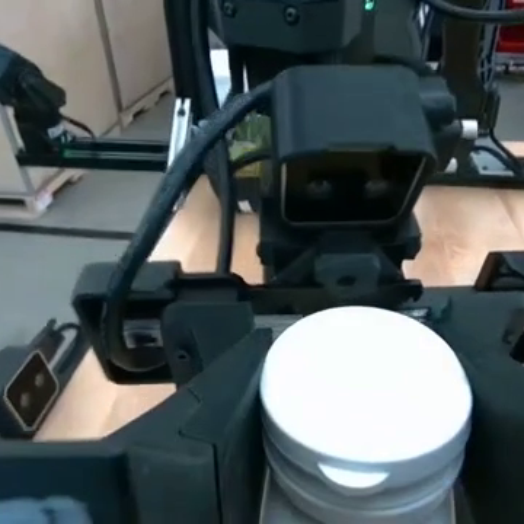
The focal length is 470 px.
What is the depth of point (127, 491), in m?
0.038
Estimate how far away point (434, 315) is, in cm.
16.9
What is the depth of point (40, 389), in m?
0.330
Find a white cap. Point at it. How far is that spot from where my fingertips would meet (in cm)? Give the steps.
Where the fingertips would meet: pixel (350, 345), depth: about 10.9 cm
White cap: pixel (272, 435), depth: about 7.6 cm
Ahead = object depth - fingertip depth = 7.6 - 10.9 = -3.3 cm
Right of the fingertips: about -1.6 cm
Down from the fingertips: about 0.9 cm
Straight-line distance = sqrt(ahead^2 + right^2 + down^2) = sqrt((-3.3)^2 + (-1.6)^2 + 0.9^2) = 3.8 cm
